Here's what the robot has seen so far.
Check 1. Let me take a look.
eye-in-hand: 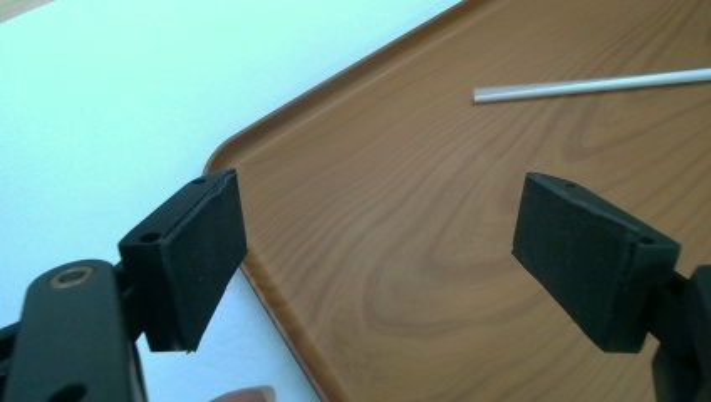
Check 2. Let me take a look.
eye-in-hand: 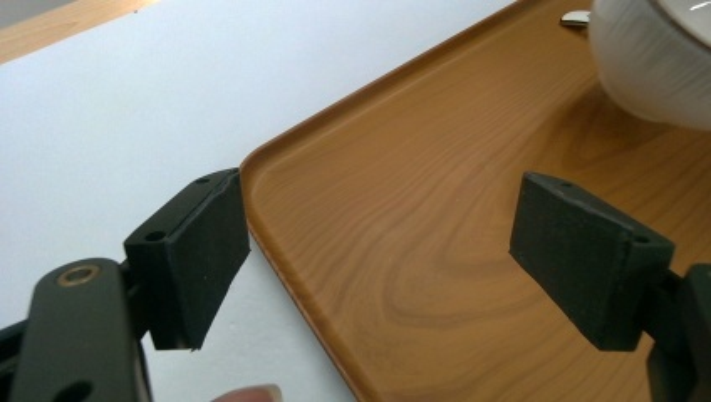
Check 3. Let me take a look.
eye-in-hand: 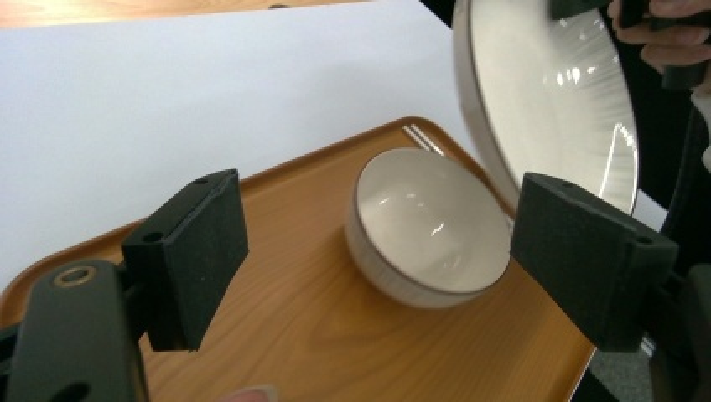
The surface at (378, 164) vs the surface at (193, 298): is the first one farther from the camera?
yes
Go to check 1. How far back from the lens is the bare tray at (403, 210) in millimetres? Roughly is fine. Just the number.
196
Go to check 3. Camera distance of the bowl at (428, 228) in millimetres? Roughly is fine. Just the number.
281
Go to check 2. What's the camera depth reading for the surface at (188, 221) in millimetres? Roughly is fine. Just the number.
76
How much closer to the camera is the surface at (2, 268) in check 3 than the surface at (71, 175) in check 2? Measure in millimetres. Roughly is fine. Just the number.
44
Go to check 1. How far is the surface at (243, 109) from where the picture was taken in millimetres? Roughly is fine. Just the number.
235
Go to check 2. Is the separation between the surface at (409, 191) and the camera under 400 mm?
yes
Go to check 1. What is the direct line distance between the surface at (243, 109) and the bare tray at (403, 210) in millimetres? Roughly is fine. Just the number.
123
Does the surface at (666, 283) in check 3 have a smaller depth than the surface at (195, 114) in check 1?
yes
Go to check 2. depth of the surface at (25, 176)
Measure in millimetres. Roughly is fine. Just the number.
245
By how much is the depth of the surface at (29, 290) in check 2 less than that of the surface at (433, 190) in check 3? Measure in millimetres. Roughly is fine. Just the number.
75
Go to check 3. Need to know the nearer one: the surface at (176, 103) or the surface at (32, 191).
surface at (32, 191)
